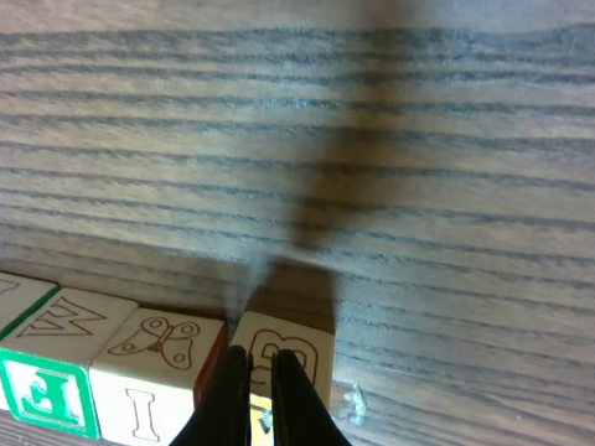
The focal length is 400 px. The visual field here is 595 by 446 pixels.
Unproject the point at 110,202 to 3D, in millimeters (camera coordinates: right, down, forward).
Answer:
(-56, -6, 117)

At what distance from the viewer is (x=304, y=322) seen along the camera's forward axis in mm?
125

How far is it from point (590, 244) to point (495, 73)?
0.049 m

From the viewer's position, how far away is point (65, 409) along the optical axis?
11.3 cm

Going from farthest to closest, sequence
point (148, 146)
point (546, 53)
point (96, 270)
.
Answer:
point (96, 270), point (148, 146), point (546, 53)

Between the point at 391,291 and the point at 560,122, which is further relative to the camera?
the point at 391,291

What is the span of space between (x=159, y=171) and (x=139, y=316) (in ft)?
0.158

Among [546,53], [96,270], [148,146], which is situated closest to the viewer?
[546,53]

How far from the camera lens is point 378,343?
12.5 centimetres

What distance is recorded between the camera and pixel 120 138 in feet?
0.353

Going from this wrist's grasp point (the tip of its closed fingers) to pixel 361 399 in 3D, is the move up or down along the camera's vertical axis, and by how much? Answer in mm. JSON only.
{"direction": "down", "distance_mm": 24}

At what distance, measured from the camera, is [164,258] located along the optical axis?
12.2 centimetres

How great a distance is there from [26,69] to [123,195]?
41 mm

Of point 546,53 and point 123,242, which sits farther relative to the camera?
point 123,242

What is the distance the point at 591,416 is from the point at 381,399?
0.199 feet

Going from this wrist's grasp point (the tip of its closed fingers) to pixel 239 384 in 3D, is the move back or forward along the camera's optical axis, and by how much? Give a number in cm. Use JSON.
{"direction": "back", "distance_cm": 1.9}

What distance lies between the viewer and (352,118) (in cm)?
9.7

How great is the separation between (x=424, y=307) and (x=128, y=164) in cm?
9.3

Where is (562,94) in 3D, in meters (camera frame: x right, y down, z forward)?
(0.057, -0.028, 0.089)

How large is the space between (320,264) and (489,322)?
0.050 meters

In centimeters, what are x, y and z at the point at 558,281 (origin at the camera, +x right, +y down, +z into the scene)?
(6.7, 1.5, 10.8)

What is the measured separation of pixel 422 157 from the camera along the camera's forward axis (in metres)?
0.099

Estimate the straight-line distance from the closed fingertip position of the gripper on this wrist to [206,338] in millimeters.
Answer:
32

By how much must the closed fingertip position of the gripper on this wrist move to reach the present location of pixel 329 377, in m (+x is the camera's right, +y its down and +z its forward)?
(0.015, 0.009, 0.019)

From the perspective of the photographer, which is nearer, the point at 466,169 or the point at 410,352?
the point at 466,169

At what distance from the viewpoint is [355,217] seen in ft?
0.355

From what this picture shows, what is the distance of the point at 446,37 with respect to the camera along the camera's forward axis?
88 millimetres
